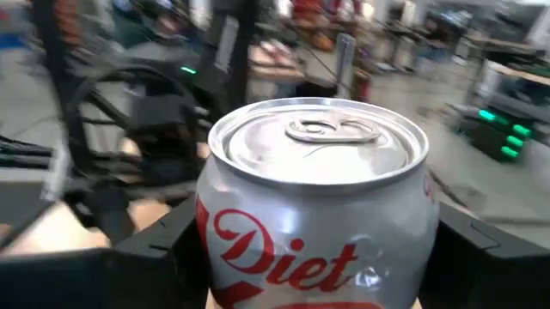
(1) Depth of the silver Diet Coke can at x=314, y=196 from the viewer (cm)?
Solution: 5.8
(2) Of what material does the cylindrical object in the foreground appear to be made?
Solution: Thin metal, likely aluminum
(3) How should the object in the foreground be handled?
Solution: It should be kept upright and gripped gently around its sides to avoid denting it.
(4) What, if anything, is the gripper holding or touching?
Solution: A silver Diet Coke can
